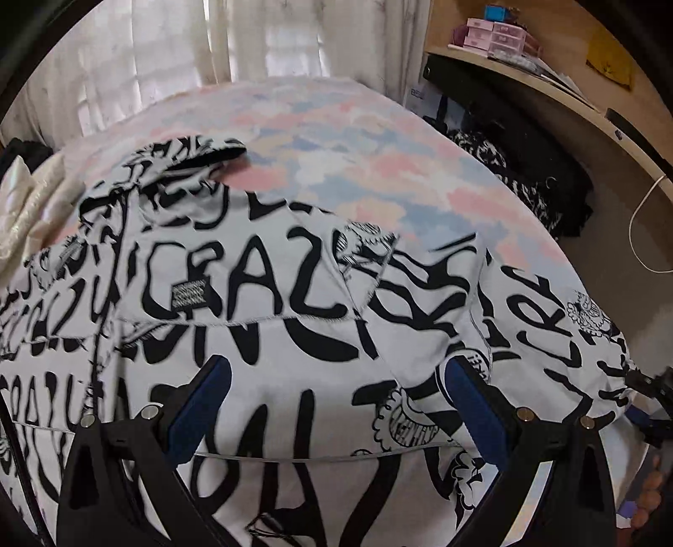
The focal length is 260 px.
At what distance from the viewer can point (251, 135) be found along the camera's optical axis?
0.44 m

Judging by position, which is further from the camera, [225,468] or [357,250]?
[357,250]

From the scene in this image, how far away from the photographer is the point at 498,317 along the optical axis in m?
0.21

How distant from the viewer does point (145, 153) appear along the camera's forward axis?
346 mm

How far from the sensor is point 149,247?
242 mm

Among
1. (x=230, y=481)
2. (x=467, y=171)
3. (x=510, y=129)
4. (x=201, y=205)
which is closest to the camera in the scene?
(x=230, y=481)

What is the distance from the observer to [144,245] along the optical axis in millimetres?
243

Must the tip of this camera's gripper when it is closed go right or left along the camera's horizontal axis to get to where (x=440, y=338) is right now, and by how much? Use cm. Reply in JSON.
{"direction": "right", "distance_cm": 8.8}

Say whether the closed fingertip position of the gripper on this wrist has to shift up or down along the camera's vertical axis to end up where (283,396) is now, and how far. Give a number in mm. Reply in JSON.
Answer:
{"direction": "down", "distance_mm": 45}

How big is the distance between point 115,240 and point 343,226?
11.61 inches

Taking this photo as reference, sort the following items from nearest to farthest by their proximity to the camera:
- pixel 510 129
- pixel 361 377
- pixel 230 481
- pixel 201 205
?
pixel 230 481 < pixel 361 377 < pixel 201 205 < pixel 510 129

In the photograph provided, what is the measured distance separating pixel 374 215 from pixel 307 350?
7.06 inches

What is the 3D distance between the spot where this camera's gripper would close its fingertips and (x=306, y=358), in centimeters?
6.4

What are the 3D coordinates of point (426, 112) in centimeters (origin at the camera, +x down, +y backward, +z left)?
(-75.8, -91.5, -41.2)

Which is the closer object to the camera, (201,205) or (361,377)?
(361,377)

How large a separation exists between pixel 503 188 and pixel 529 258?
17.0cm

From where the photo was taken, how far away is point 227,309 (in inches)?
8.24

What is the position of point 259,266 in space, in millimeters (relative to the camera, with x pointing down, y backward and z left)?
(-16, -240, 71)

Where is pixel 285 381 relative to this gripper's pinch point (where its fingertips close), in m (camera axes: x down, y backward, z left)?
(0.036, -0.044, 0.035)

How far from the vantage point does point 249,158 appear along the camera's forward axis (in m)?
0.38

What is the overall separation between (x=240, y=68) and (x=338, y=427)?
4.227 ft

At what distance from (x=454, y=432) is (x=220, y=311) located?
209 mm

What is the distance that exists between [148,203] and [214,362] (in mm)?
289

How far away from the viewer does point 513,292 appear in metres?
0.23

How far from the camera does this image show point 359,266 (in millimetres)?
243

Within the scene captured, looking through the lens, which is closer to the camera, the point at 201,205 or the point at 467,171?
the point at 201,205

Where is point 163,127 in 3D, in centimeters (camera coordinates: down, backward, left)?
(-45.6, -53.6, 50.0)
